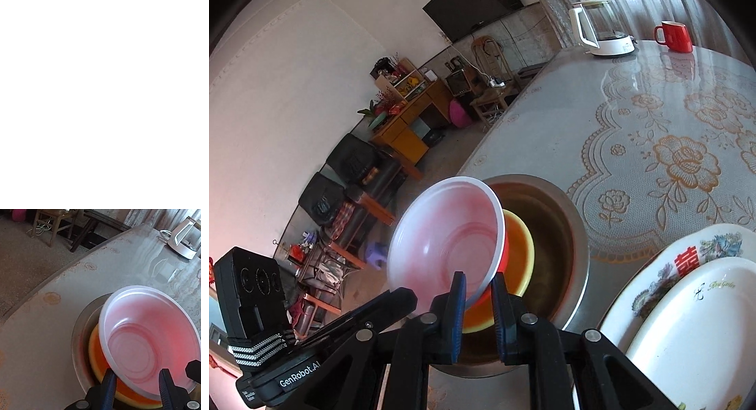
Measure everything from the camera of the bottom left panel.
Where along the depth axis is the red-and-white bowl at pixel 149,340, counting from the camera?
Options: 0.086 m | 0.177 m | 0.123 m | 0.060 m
0.177 m
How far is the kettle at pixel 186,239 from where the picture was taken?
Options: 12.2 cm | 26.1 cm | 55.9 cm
55.9 cm
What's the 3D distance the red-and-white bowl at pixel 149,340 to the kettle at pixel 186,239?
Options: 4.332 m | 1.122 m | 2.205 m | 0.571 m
0.571 m
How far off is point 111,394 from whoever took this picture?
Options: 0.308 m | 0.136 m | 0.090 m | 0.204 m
0.090 m
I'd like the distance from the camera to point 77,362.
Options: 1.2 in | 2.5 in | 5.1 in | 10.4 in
5.1 in
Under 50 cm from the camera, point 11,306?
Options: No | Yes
No
